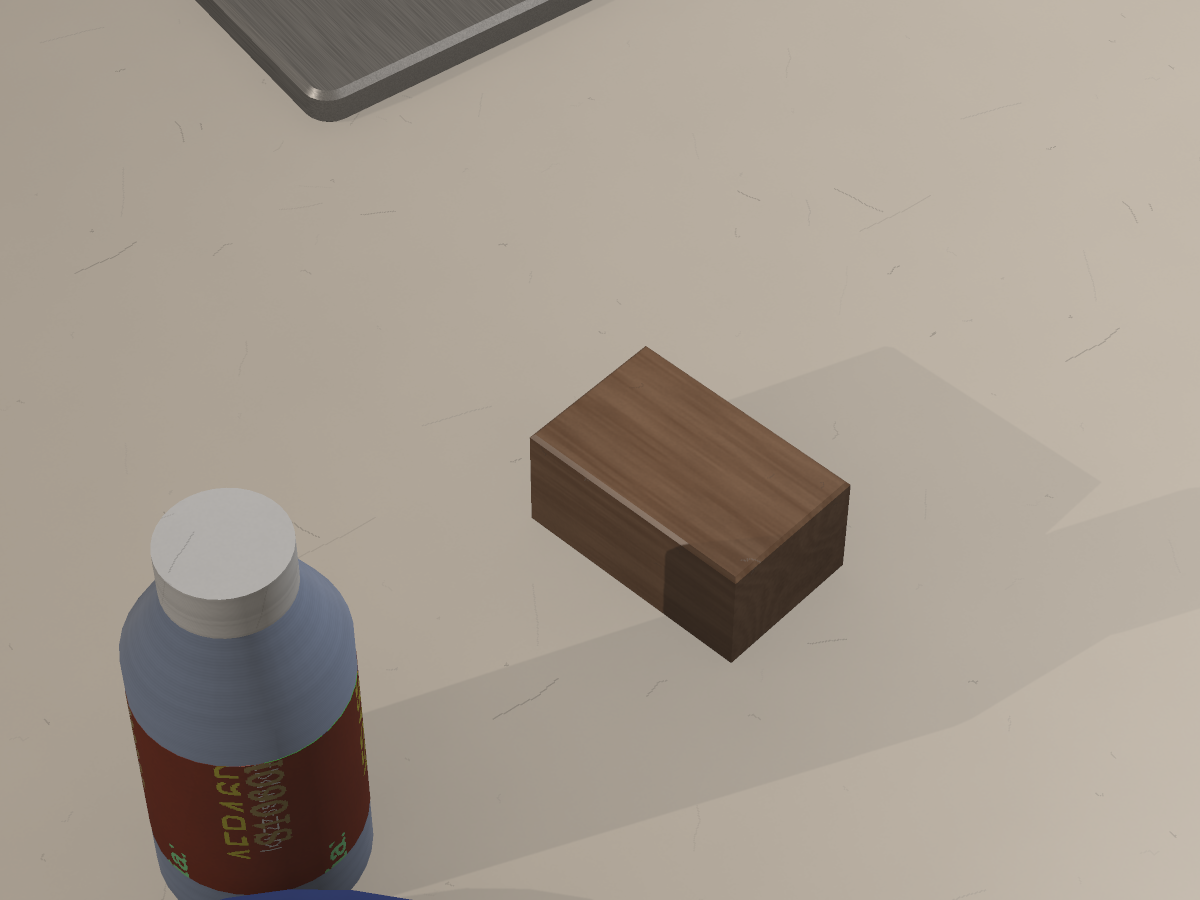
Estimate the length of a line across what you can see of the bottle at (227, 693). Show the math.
True size ~ 4.9 cm
Endpoints: (127, 703), (358, 681)
Apparent size = sqrt((358 - 127)**2 + (703 - 681)**2) = 232 px
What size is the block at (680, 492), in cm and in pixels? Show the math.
True size ~ 7.6 cm
Endpoints: (565, 409), (813, 590)
Apparent size = sqrt((813 - 565)**2 + (590 - 409)**2) = 307 px
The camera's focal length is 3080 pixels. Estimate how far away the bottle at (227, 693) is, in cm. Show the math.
Distance from the camera = focal length * true size / apparent size = 3080 * 4.9 / 232 = 65.1 cm
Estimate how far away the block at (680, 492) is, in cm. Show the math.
Distance from the camera = focal length * true size / apparent size = 3080 * 7.6 / 307 = 76.2 cm
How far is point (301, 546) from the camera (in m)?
0.778
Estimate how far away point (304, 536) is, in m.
0.780
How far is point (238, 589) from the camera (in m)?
0.630
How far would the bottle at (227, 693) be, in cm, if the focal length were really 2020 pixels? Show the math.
Distance from the camera = focal length * true size / apparent size = 2020 * 4.9 / 232 = 42.7 cm
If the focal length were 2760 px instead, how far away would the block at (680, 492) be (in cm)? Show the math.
Distance from the camera = focal length * true size / apparent size = 2760 * 7.6 / 307 = 68.3 cm
